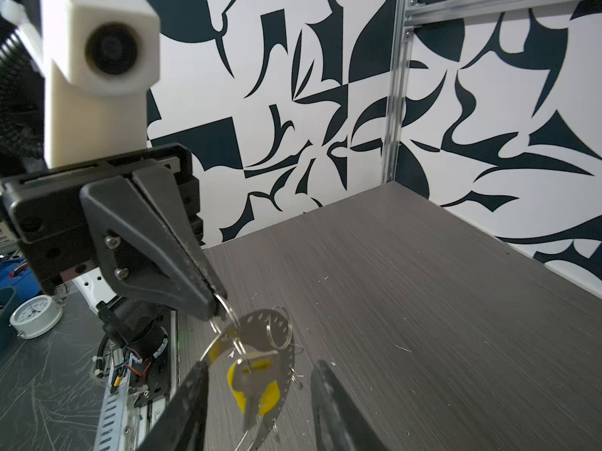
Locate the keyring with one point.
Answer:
[262, 316]

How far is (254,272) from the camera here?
1.964 feet

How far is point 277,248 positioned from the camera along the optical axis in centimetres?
66.0

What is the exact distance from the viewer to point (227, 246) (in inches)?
26.93

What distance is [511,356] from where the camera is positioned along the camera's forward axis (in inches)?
16.99

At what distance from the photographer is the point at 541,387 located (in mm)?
398

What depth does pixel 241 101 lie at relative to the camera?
61.5 cm

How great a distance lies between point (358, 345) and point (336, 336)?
3.7 centimetres

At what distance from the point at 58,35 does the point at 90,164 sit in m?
0.060

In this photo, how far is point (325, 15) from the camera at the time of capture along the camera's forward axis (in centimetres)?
61.2

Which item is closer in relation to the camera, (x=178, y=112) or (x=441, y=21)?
(x=178, y=112)

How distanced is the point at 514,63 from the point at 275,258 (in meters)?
0.588

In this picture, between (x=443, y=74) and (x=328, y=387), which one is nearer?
(x=328, y=387)

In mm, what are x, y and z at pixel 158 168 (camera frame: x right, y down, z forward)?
(-78, -29, 127)

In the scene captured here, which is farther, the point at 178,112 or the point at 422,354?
the point at 178,112

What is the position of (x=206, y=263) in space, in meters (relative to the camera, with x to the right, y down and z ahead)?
(-0.044, 0.016, 0.110)

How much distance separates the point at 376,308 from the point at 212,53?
60.9 cm

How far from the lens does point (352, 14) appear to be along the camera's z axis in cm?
64.0

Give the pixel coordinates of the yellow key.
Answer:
(270, 395)
